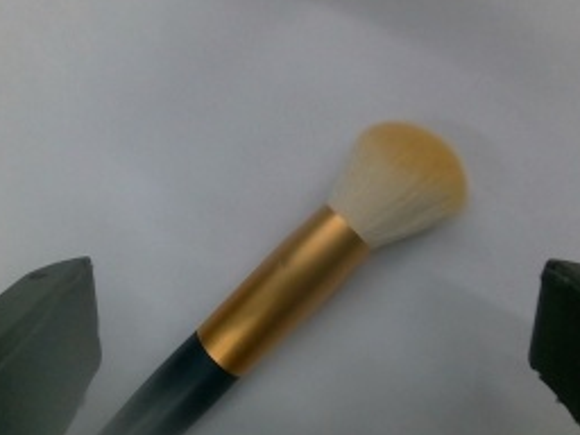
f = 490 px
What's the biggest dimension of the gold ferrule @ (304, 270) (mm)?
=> Best guess, 46 mm.
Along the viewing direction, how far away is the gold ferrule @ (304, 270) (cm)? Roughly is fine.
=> About 12 cm.
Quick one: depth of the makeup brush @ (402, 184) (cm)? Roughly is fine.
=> The depth is 11 cm.
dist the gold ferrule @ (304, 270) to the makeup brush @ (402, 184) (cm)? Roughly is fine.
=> Around 3 cm, point to point.
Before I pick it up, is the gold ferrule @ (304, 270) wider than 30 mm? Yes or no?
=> No.
